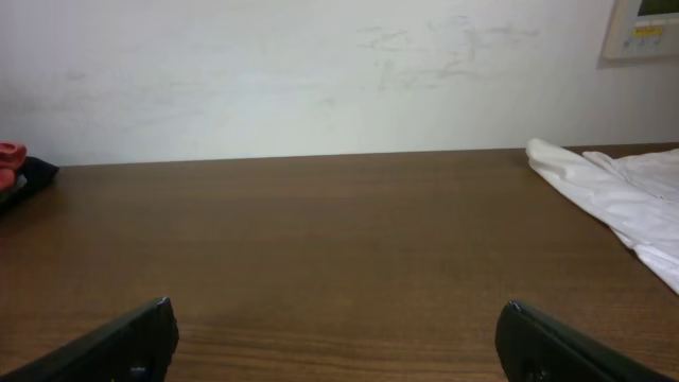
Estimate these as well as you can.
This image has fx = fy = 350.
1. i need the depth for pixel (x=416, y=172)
~21.4 inches
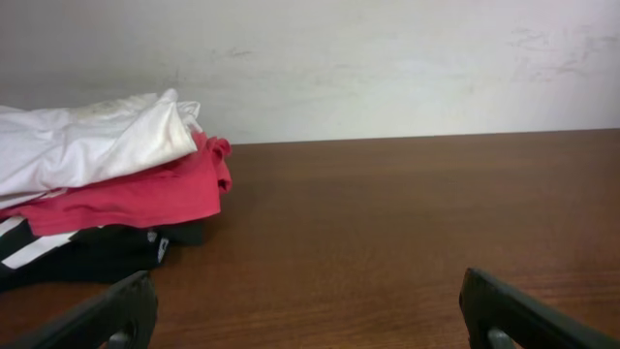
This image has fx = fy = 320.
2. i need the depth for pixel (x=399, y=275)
~13.0 inches
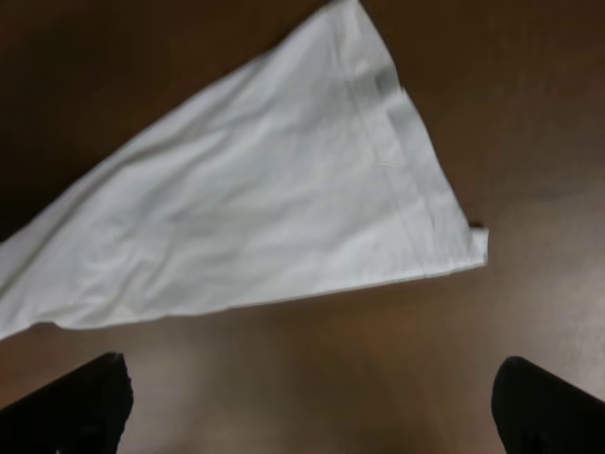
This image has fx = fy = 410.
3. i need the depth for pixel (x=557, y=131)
~11.8 inches
